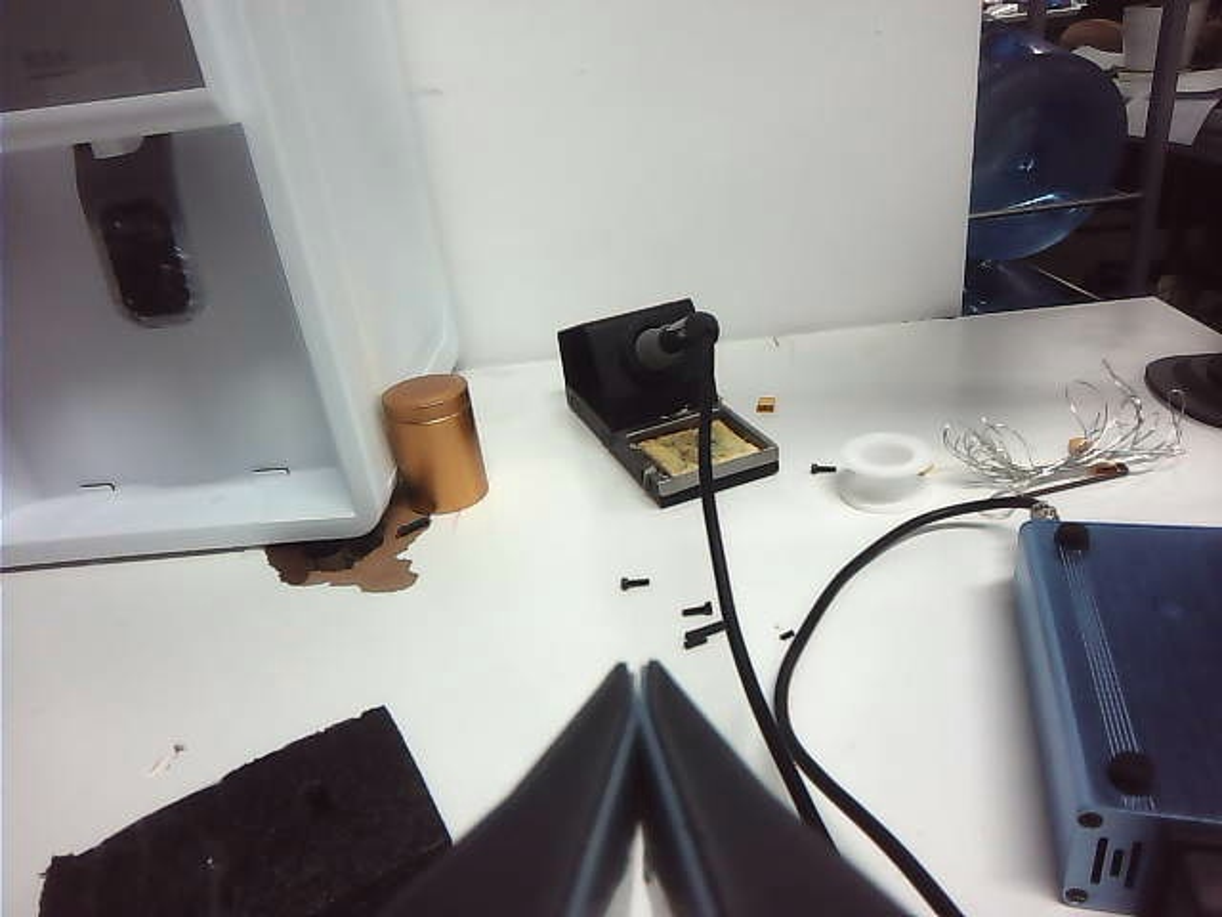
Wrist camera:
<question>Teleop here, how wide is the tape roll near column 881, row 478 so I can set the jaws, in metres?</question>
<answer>0.042 metres or so.</answer>
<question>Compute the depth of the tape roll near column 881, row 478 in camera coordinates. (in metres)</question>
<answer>0.413 metres or so.</answer>
